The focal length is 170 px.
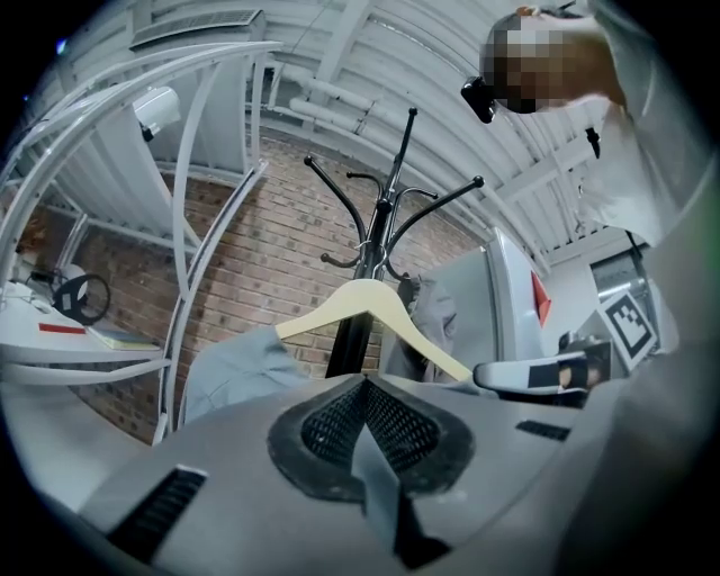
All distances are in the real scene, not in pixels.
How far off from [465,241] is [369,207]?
42.41 inches

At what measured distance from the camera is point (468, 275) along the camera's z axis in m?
0.449

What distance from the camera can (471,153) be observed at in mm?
1150

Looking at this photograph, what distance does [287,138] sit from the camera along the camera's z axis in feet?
3.086

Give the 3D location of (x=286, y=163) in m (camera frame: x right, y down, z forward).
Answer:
(-0.482, -0.808, 0.881)

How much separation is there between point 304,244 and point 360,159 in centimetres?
95.3

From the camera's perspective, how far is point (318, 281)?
784 millimetres

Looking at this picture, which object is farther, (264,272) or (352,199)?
(352,199)

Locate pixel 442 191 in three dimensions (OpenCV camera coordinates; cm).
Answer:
(68.1, -83.3, 123.7)

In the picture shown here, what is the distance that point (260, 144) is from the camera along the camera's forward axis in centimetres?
83.5

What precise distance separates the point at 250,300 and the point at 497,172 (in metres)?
2.294

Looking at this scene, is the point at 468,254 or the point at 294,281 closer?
the point at 468,254

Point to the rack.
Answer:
(383, 224)

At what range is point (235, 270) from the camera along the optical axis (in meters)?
0.639

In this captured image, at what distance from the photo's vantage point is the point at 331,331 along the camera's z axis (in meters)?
0.740

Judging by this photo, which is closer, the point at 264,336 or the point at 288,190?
the point at 264,336

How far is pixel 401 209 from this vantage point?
1.184 metres

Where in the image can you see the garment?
(233, 368)

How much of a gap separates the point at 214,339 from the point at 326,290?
529 millimetres

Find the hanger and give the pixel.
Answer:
(363, 308)
